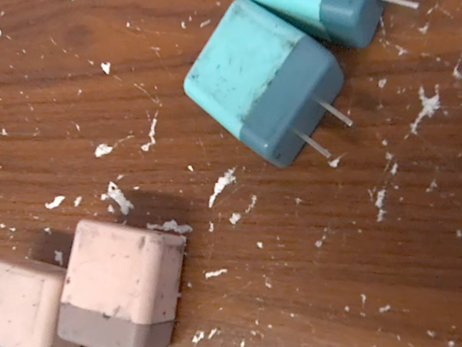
Query: What width must the gripper clear to close on the teal plug at (x=265, y=80)?
Result: About 5.0 cm
